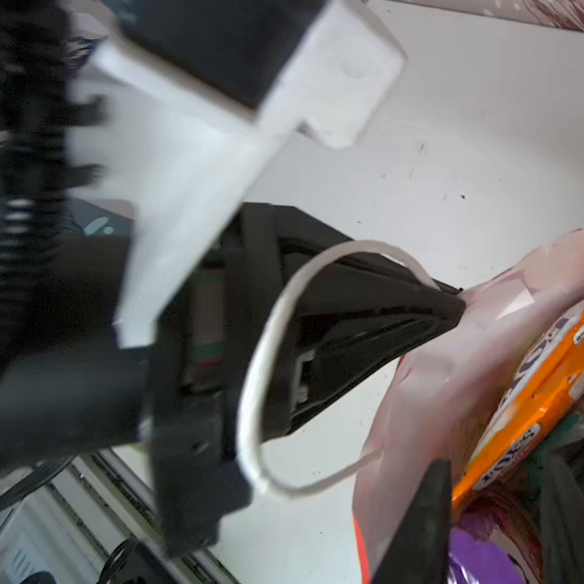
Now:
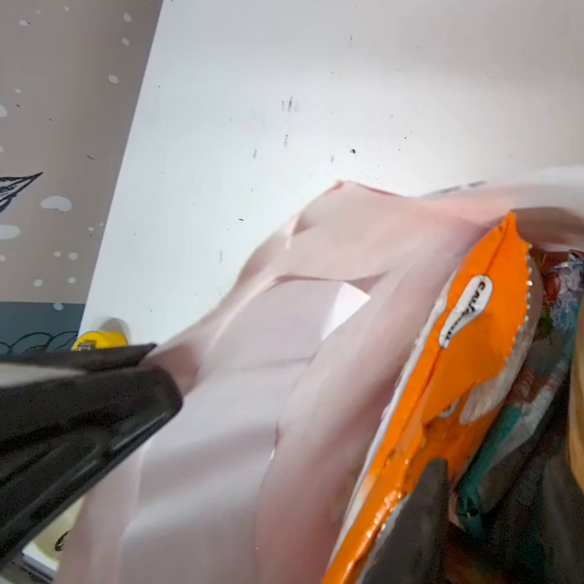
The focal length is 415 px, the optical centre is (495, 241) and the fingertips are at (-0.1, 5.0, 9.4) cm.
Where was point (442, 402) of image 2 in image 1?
[572, 373]
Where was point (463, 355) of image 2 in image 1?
out of view
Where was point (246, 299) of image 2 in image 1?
[498, 279]
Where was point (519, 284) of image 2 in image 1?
out of view
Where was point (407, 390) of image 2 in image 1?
[547, 361]
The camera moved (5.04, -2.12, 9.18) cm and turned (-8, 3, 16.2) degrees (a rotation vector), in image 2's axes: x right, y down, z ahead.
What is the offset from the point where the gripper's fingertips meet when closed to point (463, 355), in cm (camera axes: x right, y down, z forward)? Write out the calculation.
Same point in image 1: out of view, so can't triangulate
Depth by eye ≈ 11.9 cm
Right of the camera ≈ -0.9 cm
Down from the camera ≈ 3.1 cm
From the fingertips = (right, down, depth) - fingertips = (-0.9, 3.1, 11.9) - (-0.1, 5.0, 9.4) = (-0.8, -1.9, 2.5) cm
Between the fingers? no
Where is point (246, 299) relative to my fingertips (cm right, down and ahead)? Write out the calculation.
Same point in image 1: (498, 279)
Lens distortion: small
Corrected for the turn = (498, 279) rotated by (8, -3, -16.2) degrees = (479, 222)
Disparity in x = 479 - 246 = 233 px
Pixels from centre = 479 - 495 = -16 px
Depth = (focal length · move right - pixels from centre · move ahead) / disparity = (415 · 5.04 - (-16) · 9.18) / 233 = (2091.6 - (-146.88)) / 233 = 2238.48 / 233 = 9.6 cm
Right of the camera = (x - centre x) · depth / focal length = (246 - 495) · 9.6 / 415 = -5.8 cm
Down from the camera = (y - centre y) · depth / focal length = (299 - 241) · 9.6 / 415 = 1.3 cm
From the fingertips = (right, down, depth) - fingertips = (-5.8, 1.3, 9.6) - (-0.1, 5.0, 9.4) = (-5.7, -3.7, 0.2) cm
Between the fingers? no
